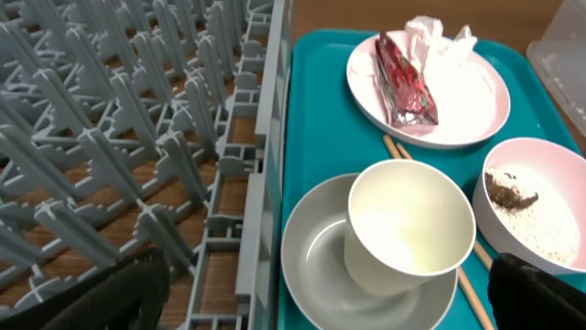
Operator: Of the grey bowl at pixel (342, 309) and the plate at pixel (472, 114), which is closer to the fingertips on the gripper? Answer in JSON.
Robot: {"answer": "grey bowl"}
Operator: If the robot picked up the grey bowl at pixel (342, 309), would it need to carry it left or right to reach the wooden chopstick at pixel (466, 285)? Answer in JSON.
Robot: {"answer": "right"}
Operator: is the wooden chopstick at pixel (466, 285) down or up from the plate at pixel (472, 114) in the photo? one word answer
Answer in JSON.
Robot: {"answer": "down"}
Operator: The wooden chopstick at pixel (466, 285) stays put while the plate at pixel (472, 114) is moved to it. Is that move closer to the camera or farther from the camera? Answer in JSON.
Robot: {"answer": "closer"}
